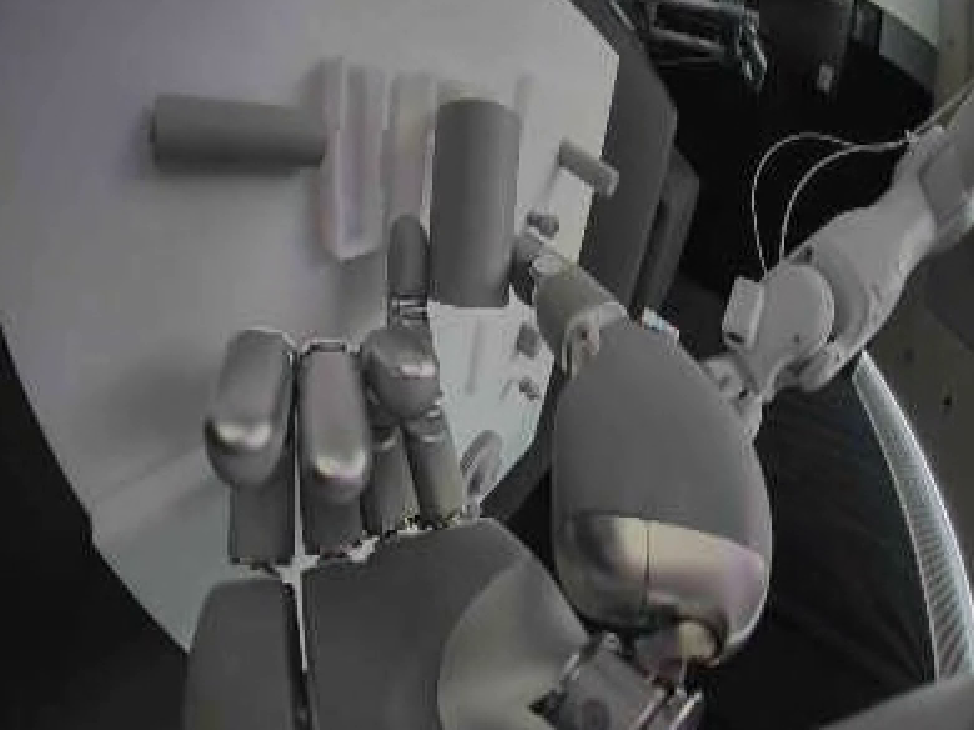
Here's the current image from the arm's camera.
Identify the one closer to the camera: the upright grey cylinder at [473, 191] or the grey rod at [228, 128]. The grey rod is in front.
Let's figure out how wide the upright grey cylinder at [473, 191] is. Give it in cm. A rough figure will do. Just about 3 cm.
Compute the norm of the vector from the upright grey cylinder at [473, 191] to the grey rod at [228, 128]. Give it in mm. roughly 80 mm
